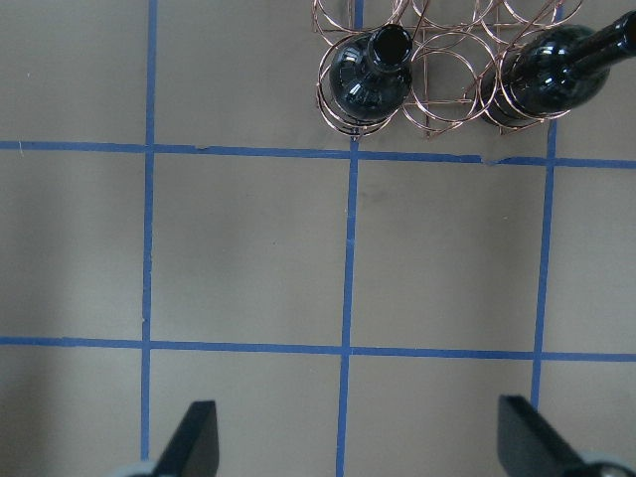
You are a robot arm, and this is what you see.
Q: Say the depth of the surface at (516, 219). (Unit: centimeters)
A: 55.4 cm, roughly.
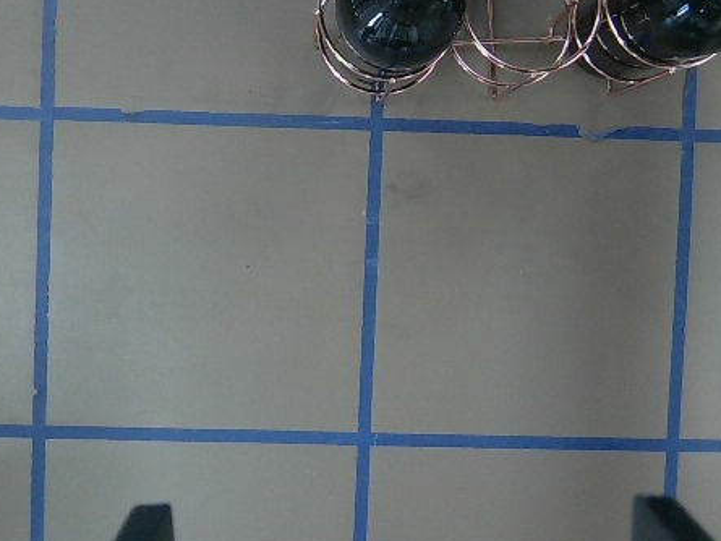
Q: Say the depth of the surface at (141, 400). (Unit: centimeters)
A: 56.4 cm, roughly.
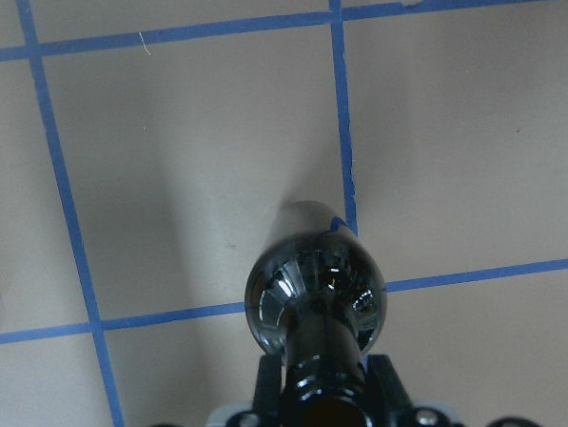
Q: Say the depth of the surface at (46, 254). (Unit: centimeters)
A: 38.6 cm, roughly.
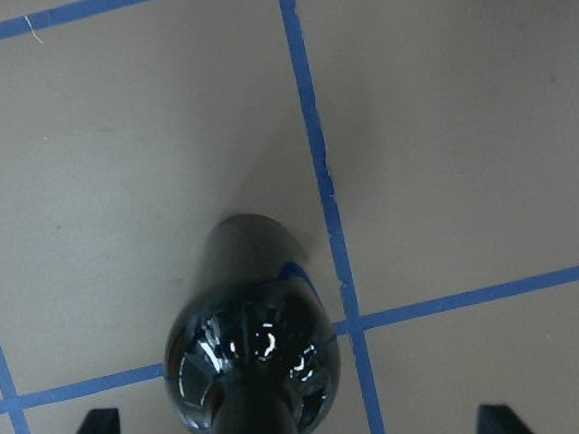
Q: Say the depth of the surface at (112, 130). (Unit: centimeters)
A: 35.8 cm, roughly.
